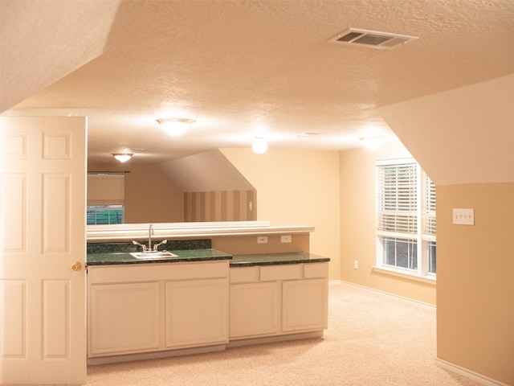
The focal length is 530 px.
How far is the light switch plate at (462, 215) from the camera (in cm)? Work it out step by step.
Edge pixels: (452, 216), (474, 216)
Real span: about 16.7 cm
Apparent span = 474 - 452 = 22 px
Depth = focal length * real span / apparent span = 530 * 16.7 / 22 = 402.3 cm
